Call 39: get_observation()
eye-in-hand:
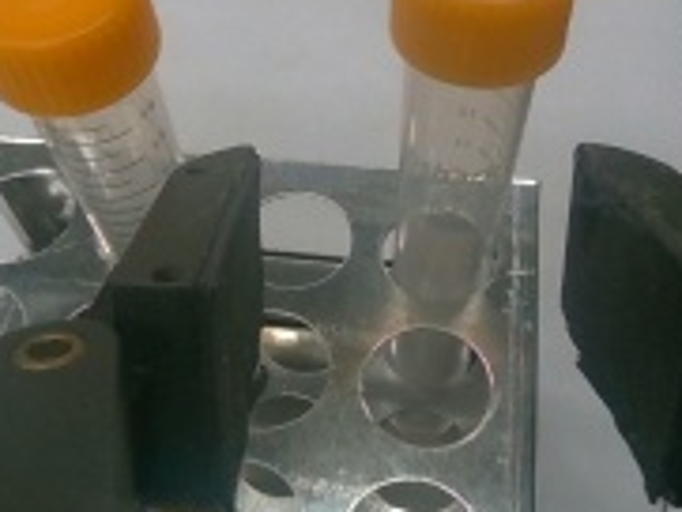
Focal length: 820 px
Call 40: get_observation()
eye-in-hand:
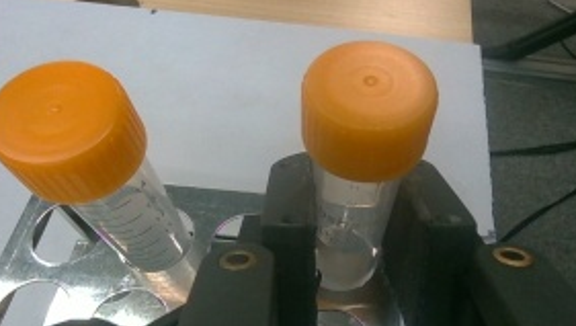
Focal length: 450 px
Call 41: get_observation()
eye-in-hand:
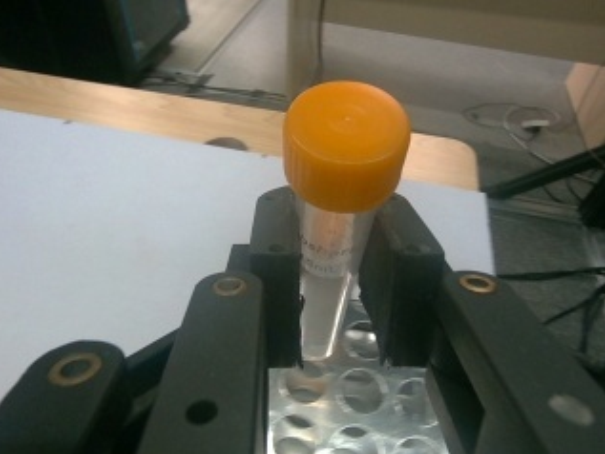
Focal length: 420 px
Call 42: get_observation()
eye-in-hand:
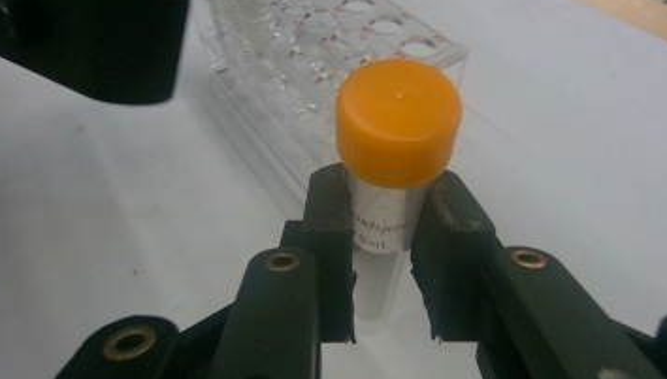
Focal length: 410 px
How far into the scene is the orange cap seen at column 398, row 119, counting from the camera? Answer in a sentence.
The orange cap seen at column 398, row 119 sits about 0.065 m away.
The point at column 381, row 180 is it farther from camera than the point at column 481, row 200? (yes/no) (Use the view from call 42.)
No
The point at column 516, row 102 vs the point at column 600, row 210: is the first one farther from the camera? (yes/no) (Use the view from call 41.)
Yes
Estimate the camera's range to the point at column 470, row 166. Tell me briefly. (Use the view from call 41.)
Maybe 0.419 m.
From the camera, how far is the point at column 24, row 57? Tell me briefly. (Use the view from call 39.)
Roughly 0.087 m.
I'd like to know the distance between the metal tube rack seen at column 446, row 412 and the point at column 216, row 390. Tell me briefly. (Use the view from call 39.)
About 0.050 m.
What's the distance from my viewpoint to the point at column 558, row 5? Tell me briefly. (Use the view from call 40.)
Roughly 1.394 m.
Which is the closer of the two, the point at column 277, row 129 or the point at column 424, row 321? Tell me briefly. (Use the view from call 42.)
The point at column 424, row 321, I think.
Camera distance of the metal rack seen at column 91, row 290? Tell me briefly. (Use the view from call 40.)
Estimated at 0.112 m.
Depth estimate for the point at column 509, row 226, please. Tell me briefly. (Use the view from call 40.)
Looks like 0.955 m.
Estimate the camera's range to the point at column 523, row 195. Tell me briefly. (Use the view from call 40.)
Roughly 1.001 m.
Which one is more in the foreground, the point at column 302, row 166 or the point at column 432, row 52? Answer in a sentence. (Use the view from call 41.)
The closer one is the point at column 302, row 166.
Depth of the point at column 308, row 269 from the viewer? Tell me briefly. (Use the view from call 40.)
Somewhere near 0.077 m.
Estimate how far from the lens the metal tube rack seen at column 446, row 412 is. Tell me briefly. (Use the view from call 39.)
Close to 0.119 m.
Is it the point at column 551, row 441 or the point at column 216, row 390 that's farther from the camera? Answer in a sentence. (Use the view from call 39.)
The point at column 551, row 441, it's more distant.
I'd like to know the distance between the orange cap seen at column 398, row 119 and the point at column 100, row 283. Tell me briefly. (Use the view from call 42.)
Just about 0.189 m.
